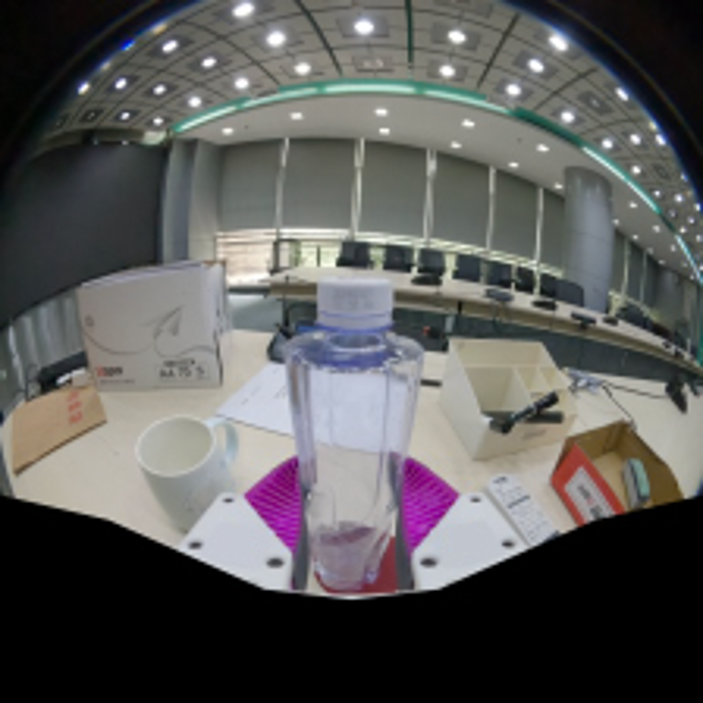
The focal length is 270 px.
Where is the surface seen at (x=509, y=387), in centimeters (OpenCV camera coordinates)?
(26.6, 6.4, 40.9)

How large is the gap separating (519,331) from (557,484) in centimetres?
322.1

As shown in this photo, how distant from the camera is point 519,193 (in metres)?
4.31

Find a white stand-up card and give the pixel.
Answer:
(152, 324)

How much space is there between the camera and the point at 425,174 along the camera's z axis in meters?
4.28

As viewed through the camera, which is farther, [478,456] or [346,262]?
[346,262]

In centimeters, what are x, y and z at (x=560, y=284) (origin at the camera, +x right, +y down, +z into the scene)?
(254.0, -81.0, 256.4)

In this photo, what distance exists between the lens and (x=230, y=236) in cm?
459.7

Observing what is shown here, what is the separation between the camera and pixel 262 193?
14.167 feet

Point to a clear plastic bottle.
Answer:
(349, 425)

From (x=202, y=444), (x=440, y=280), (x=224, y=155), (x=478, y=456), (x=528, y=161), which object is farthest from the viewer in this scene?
(x=224, y=155)

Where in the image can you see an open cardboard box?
[509, 397]

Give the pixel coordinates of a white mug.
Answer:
(186, 466)

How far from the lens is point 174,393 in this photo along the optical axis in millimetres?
424

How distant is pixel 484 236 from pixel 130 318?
5807 millimetres

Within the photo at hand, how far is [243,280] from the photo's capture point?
4.93 m

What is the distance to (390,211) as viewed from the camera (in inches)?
180.37

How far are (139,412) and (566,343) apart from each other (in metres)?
3.44

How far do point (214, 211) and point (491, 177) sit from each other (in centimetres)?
549.5

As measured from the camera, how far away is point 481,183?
14.140 ft

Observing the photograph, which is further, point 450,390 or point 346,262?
point 346,262
